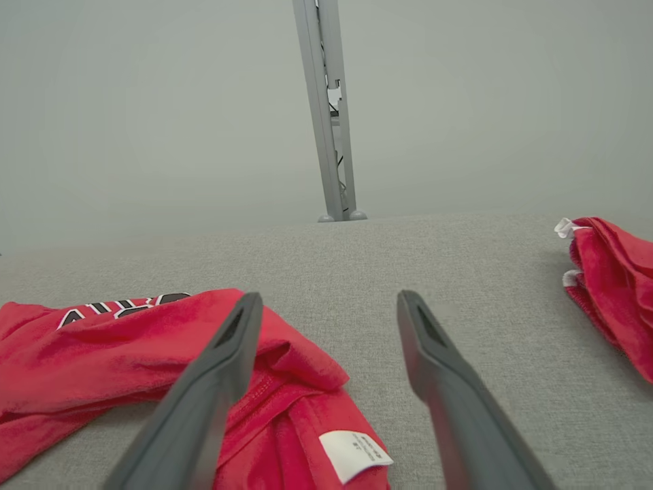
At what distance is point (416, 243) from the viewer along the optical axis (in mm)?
377

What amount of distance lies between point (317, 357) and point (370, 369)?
60 millimetres

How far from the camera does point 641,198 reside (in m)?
0.66

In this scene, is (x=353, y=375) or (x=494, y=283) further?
(x=494, y=283)

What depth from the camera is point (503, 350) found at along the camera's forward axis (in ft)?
0.77

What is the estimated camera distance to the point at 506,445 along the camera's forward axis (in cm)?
5.7

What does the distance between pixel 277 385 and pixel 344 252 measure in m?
0.20

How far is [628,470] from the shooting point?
0.529 ft

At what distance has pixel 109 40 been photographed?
625 millimetres

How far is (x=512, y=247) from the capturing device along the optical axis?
0.35m

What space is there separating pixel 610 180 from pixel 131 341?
0.83 m

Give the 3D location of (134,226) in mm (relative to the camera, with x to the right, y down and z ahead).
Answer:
(-474, -46, 826)

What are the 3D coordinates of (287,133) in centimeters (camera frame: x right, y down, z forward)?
(-7.8, -22.0, 68.0)

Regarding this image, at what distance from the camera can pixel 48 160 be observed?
75.9 cm

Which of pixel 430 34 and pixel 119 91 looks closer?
pixel 430 34

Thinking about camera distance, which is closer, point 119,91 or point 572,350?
point 572,350

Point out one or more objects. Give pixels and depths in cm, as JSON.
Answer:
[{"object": "white label", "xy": [355, 454], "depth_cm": 15.6}]

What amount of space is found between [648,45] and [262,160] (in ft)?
2.28
